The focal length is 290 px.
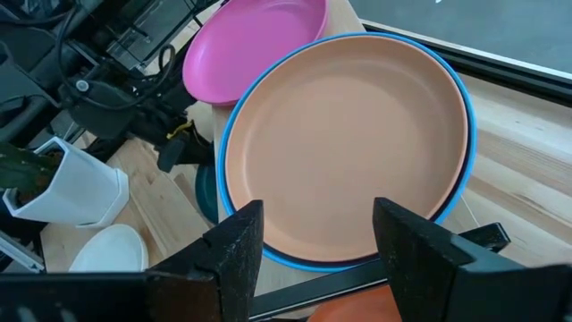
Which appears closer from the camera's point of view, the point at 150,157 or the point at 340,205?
the point at 340,205

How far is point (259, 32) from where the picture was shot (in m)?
0.37

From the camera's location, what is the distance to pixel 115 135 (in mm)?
351

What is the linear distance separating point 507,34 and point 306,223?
4.936 feet

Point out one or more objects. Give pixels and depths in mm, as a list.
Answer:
- blue plate (473, 134): 179 mm

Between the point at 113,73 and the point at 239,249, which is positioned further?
the point at 113,73

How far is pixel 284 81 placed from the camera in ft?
0.89

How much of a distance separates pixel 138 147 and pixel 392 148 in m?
0.60

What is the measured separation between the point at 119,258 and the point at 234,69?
0.41 metres

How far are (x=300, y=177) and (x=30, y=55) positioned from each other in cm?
37.6

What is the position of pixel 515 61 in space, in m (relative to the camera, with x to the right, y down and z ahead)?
(0.289, -0.129, 0.370)

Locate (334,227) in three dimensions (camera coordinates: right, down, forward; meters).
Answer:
(0.031, 0.047, 0.206)

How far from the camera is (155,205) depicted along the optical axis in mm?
539

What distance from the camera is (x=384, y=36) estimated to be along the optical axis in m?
0.24

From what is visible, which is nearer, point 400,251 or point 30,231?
point 400,251

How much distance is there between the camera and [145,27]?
3020mm

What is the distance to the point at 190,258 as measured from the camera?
0.06m

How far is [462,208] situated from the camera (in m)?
0.19
